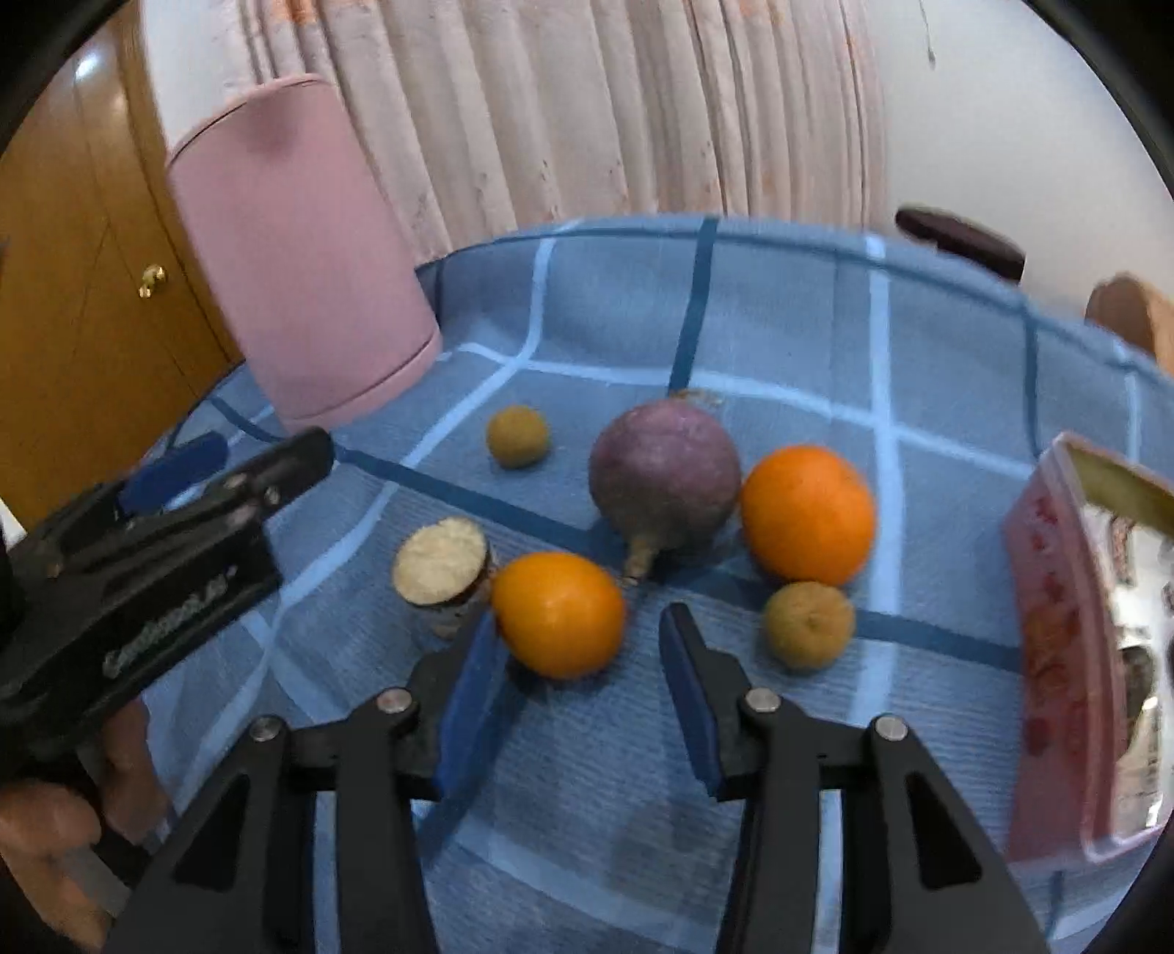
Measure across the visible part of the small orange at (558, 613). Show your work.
Physical size ≈ 3.4 cm
Edges: (558, 552), (558, 678)
Size in the image = 678 − 552 = 126 px
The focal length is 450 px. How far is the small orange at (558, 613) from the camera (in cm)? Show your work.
Depth = focal length × physical size / size in the image = 450 × 3.4 / 126 = 12.1 cm
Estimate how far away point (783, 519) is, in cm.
11.8
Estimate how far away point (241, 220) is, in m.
0.158
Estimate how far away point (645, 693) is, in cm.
12.1
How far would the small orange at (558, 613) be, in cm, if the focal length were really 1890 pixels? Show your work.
Depth = focal length × physical size / size in the image = 1890 × 3.4 / 126 = 51.0 cm
